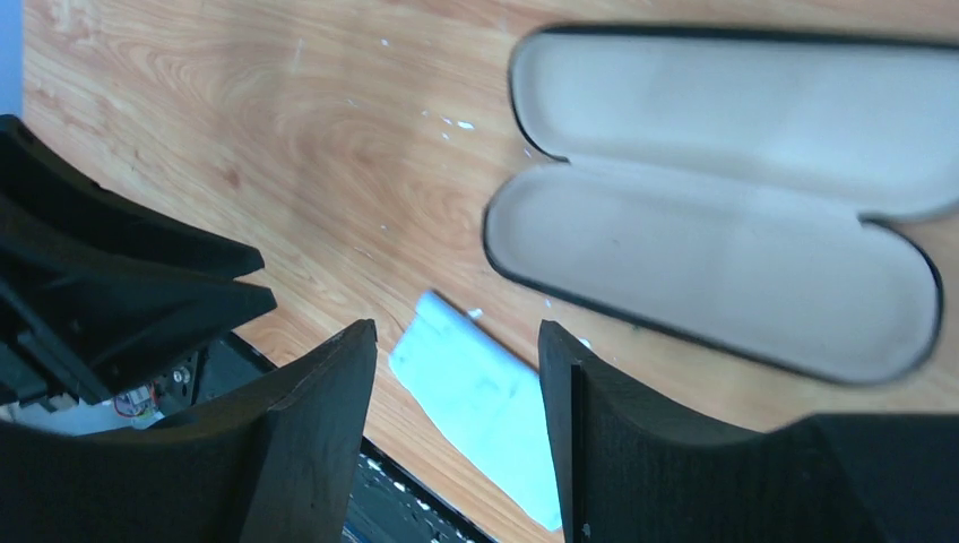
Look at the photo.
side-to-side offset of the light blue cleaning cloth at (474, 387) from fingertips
0.6 cm to the right
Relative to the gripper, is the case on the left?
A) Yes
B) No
B) No
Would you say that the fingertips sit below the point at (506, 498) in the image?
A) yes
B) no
B) no
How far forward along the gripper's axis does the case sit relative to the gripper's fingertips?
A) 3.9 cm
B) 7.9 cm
B) 7.9 cm
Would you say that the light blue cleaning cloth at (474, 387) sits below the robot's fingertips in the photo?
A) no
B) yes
B) yes
